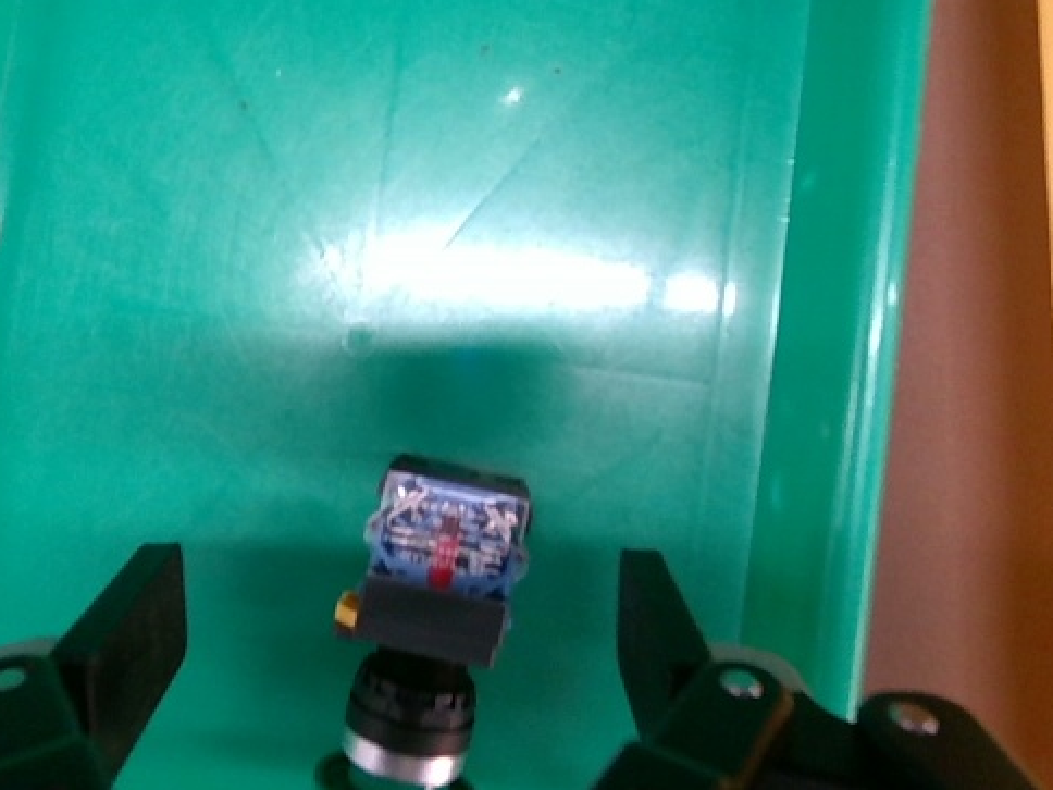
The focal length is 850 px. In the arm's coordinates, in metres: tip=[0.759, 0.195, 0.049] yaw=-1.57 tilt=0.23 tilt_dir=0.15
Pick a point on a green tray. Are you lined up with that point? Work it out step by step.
Green tray: at (416, 140)
Spot straight below the gripper: (419, 552)
Gap right in the image ≈ -0.001 m
Gap up in the image ≈ 0.100 m
Image right, in the arm's axes = (cos(yaw), sin(yaw)) = (cos(-1.57), sin(-1.57)) = (0.001, -1.000)
Image up, in the arm's axes = (-sin(yaw), cos(yaw)) = (1.000, 0.001)
Move = gap right · image right + gap up · image up = -0.001 · (0.001, -1.000) + 0.100 · (1.000, 0.001) = (0.100, 0.001) m
New position = tip + move = (0.759, 0.195) + (0.100, 0.001) = (0.859, 0.196) m
Length of the move = √(0.100² + 0.001²) = 0.100 m
Lined up (within 0.02 m)? 0.100 ≥ 0.02, so no
